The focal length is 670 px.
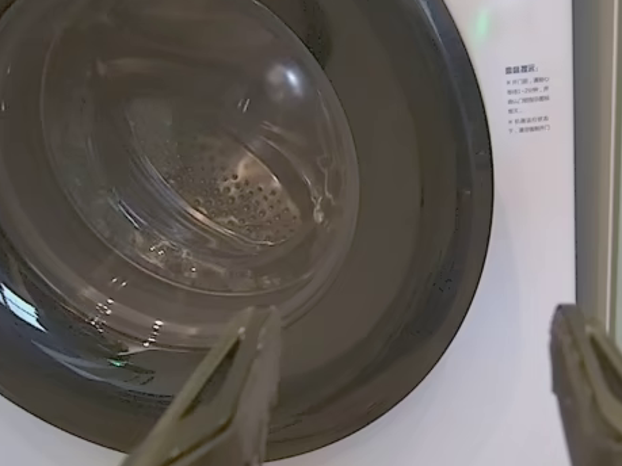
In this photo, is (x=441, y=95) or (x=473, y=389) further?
(x=473, y=389)

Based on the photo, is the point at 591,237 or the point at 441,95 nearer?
the point at 441,95

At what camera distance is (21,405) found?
2.005 ft

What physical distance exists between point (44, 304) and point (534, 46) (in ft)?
1.47

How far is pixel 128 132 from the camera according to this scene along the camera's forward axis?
54.5cm

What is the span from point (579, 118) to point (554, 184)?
52 mm

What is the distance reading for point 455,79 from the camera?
42.2 cm

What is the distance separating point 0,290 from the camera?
59.1cm

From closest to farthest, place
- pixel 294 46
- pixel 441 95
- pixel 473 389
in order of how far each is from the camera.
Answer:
pixel 441 95 → pixel 294 46 → pixel 473 389

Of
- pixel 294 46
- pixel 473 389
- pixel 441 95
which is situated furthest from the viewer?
pixel 473 389

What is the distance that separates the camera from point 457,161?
0.44 metres

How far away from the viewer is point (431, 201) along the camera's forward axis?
1.516ft

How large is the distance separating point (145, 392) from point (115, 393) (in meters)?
0.03

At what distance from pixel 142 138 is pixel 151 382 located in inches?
8.12

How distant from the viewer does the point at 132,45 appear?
1.669 ft

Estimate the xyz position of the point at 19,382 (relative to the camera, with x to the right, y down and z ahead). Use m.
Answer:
(-0.244, 0.126, 0.605)

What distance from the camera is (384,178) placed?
47.5 centimetres

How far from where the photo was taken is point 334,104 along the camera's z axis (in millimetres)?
476

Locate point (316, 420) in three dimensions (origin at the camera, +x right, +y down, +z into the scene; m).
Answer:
(0.005, 0.153, 0.555)

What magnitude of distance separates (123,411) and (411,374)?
0.25 m

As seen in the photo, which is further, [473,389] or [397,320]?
[473,389]

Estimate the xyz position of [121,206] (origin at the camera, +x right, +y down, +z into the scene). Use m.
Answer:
(-0.154, -0.023, 0.575)

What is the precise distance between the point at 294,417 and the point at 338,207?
181mm
